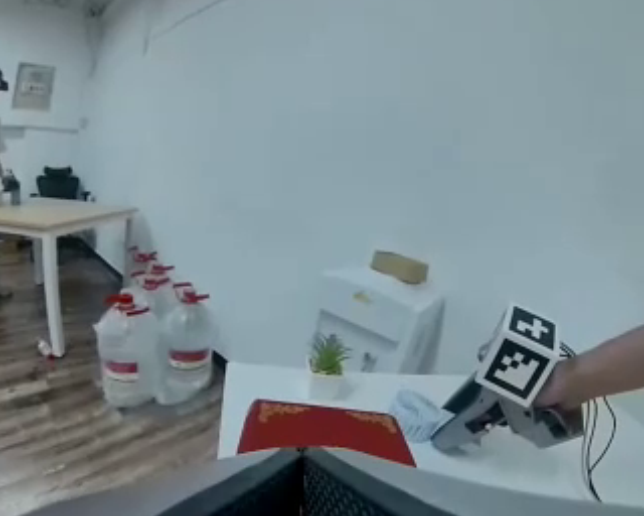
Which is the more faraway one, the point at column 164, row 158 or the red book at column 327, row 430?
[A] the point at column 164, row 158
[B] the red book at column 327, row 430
[A] the point at column 164, row 158

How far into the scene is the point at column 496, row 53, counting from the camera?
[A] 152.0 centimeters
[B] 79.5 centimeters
[B] 79.5 centimeters

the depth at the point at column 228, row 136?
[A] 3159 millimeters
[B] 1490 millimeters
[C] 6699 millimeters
[B] 1490 millimeters

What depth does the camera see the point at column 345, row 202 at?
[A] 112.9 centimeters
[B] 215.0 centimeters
[A] 112.9 centimeters

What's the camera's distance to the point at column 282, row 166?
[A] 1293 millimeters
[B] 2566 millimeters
[A] 1293 millimeters

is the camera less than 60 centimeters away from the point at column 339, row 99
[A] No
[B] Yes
[A] No

